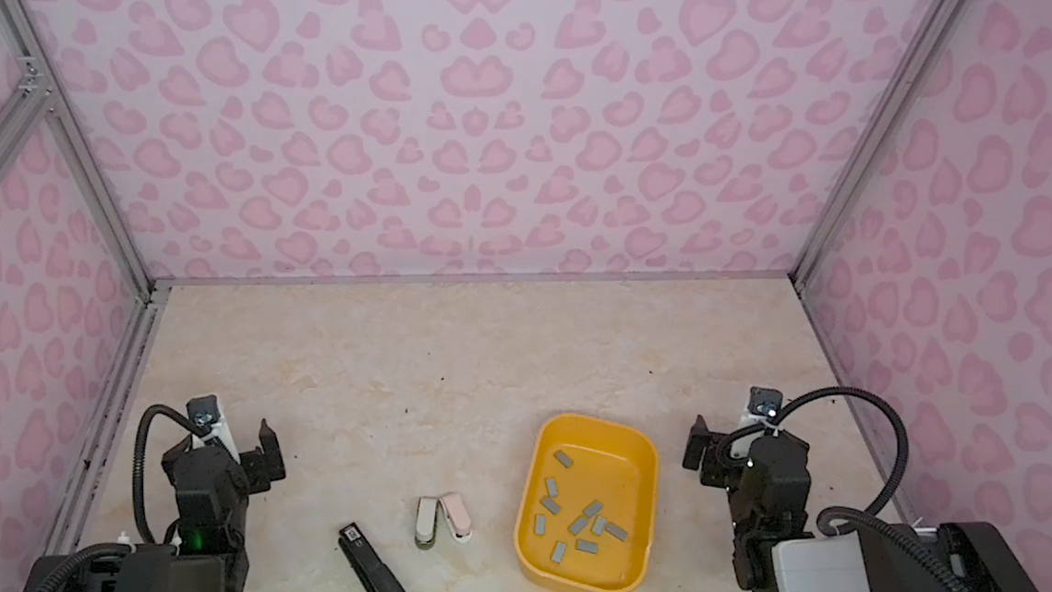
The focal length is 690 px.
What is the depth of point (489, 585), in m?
0.89
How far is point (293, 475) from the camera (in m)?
0.99
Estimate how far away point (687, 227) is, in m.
1.19
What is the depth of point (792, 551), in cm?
66.8
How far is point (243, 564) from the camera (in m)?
0.73
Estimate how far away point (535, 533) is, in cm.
92.5
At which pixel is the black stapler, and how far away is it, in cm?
(386, 591), 84.8 cm
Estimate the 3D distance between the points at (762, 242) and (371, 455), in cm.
78.2
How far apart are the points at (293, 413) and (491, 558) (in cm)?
37.6
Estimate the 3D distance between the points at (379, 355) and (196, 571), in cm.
55.5
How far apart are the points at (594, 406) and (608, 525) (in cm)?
19.7
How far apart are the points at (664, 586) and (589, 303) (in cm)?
49.9
